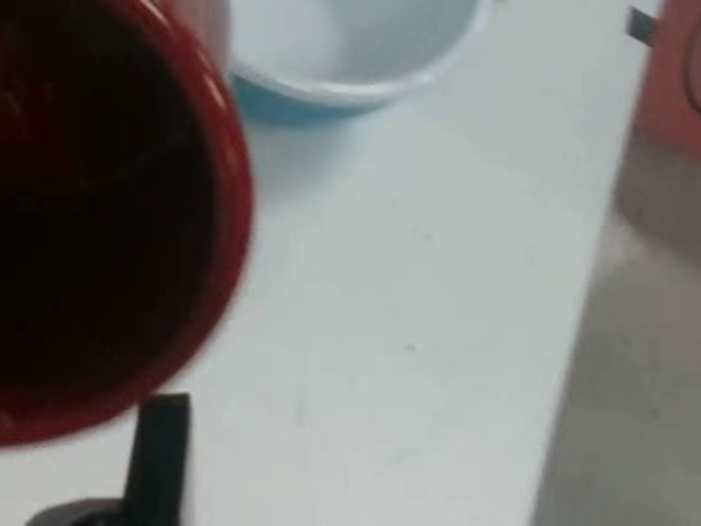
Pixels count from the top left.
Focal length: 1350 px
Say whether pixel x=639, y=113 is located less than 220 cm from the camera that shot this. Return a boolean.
True
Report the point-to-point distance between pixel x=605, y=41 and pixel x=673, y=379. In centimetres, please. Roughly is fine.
71 cm
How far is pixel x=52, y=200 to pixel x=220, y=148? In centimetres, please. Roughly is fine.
10 cm
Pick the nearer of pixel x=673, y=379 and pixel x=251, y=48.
Pixel x=251, y=48
